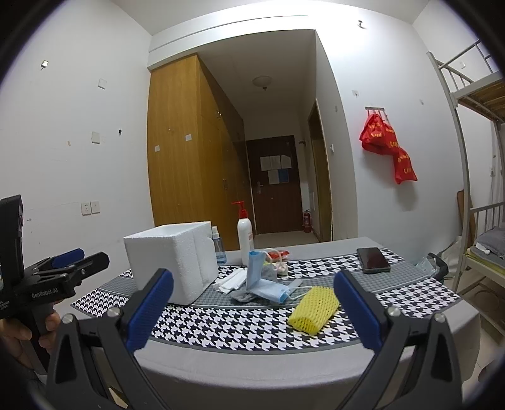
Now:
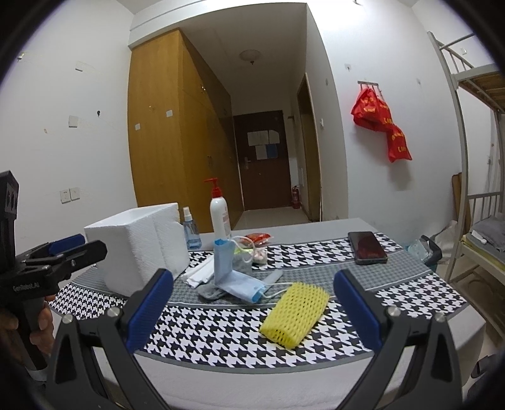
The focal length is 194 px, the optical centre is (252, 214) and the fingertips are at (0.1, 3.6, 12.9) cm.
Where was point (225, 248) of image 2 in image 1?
[258, 258]
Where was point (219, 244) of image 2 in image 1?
[253, 255]
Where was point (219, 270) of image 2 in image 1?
[251, 277]
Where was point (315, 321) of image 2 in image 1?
[331, 314]
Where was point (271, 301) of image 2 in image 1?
[294, 302]
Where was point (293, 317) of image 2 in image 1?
[314, 311]
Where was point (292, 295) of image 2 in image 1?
[312, 294]
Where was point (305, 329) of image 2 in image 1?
[323, 319]
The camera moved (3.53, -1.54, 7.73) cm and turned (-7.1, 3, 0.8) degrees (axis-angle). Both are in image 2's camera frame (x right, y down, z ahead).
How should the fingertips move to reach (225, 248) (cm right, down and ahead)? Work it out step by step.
In image 1: (258, 258)
Lens distortion: small
Corrected for the turn = (258, 258) rotated by (7.1, -3, -0.8) degrees = (248, 233)
Parallax in x = 248 - 225 = 23 px
Pixels from centre = 248 - 252 = -4 px
Depth = (focal length × move right - pixels from centre × move ahead) / parallax = (194 × 3.53 - (-4) × 7.73) / 23 = (684.82 - (-30.92)) / 23 = 715.74 / 23 = 31.1 cm
Right of the camera = (x - centre x) × depth / focal length = (225 - 252) × 31.1 / 194 = -4.3 cm
Down from the camera = (y - centre y) × depth / focal length = (248 - 214) × 31.1 / 194 = 5.5 cm
From the fingertips = (right, down, depth) - fingertips = (-4.3, 5.5, 31.1) - (0.1, 3.6, 12.9) = (-4.4, 1.9, 18.2) cm
Between the fingers? no
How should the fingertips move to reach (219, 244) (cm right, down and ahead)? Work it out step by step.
In image 1: (253, 255)
Lens distortion: small
Corrected for the turn = (253, 255) rotated by (7.1, -3, -0.8) degrees = (243, 230)
Parallax in x = 243 - 219 = 24 px
Pixels from centre = 243 - 252 = -9 px
Depth = (focal length × move right - pixels from centre × move ahead) / parallax = (194 × 3.53 - (-9) × 7.73) / 24 = (684.82 - (-69.57)) / 24 = 754.39 / 24 = 31.4 cm
Right of the camera ≈ -5.5 cm
Down from the camera ≈ 5.0 cm
From the fingertips = (right, down, depth) - fingertips = (-5.5, 5.0, 31.4) - (0.1, 3.6, 12.9) = (-5.6, 1.4, 18.5) cm
Between the fingers? no
